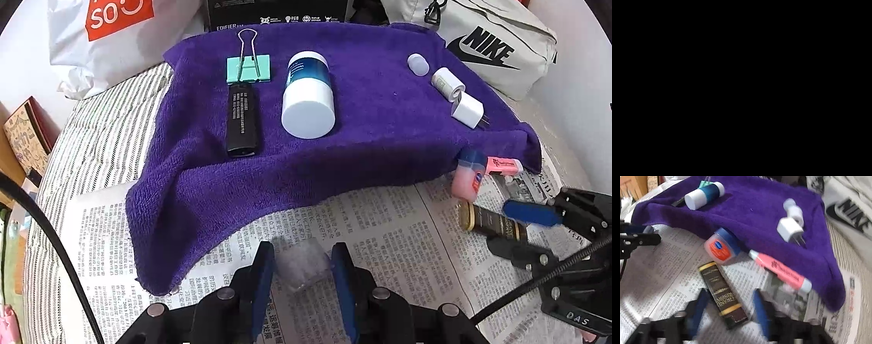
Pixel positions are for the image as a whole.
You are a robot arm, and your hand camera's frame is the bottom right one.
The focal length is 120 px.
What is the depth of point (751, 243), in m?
0.135
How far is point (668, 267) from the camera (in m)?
0.143
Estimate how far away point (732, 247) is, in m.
0.129
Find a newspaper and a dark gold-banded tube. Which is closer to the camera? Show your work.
Newspaper: pixel (673, 268), depth ≈ 14.3 cm
Dark gold-banded tube: pixel (725, 294), depth ≈ 11.6 cm
Depths: 11.6 < 14.3
Closer to the camera: dark gold-banded tube
